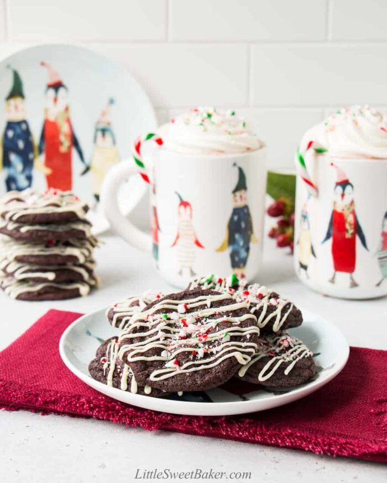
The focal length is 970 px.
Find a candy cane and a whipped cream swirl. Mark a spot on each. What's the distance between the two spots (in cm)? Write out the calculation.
Candy cane: at (304, 170), depth ~ 69.9 cm
Whipped cream swirl: at (209, 133), depth ~ 70.0 cm
Difference in the image plane ~ 7.3 cm
Depth difference = 70.0 - 69.9 = 0.1 cm
Total distance = sqrt(difference in the image plane**2 + depth difference**2) = sqrt(7.3**2 + 0.1**2) = 7.3 cm
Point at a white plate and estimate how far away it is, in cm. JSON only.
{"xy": [218, 397], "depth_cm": 55.3}
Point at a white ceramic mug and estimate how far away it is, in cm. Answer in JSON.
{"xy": [197, 212], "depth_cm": 71.2}
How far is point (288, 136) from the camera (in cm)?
92.0
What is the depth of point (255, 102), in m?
0.902
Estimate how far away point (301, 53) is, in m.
0.887
